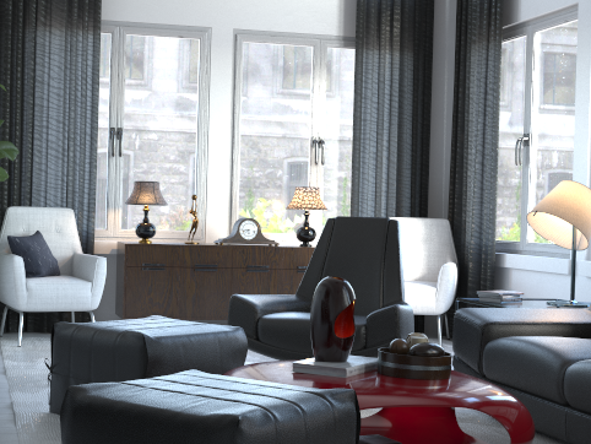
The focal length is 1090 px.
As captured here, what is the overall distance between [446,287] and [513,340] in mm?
2657

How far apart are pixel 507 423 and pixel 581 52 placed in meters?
3.53

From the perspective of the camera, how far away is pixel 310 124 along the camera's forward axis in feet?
25.1

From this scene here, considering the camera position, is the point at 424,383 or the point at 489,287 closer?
the point at 424,383

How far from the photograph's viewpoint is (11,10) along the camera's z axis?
6.90m

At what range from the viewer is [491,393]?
3429 millimetres

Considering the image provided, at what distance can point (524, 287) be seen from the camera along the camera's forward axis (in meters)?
6.88

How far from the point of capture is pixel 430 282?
7.28 metres

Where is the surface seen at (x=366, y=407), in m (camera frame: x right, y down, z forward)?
(0.20, 0.54, 3.20)

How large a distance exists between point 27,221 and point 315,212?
2033 millimetres

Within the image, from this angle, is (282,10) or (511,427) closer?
(511,427)

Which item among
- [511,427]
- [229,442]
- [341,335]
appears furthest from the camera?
[341,335]

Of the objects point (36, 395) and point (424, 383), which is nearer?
point (424, 383)

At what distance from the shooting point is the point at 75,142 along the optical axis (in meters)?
7.06

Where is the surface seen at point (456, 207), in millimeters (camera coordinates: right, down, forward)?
(1103, -97, 7564)

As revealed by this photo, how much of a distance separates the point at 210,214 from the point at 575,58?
258 cm

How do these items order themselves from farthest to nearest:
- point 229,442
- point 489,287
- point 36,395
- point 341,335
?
point 489,287
point 36,395
point 341,335
point 229,442

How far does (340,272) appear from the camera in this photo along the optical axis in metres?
5.35

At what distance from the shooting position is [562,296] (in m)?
6.45

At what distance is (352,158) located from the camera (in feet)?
24.9

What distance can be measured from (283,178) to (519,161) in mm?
1632

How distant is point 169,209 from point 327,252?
2.23 m

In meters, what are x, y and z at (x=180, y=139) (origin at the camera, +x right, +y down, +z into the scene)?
(-0.79, -0.57, 7.40)
